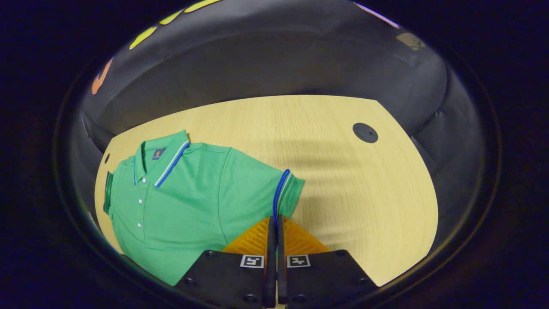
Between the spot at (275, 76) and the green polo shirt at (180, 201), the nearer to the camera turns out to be the green polo shirt at (180, 201).
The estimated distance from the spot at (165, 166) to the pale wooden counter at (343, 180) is 0.278 m.
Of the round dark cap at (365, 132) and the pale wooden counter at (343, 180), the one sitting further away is the round dark cap.
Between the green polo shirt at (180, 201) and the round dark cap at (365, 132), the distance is 0.327 m.
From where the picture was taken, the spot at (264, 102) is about 0.277 m away.
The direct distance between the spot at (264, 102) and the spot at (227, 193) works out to 0.224 m.
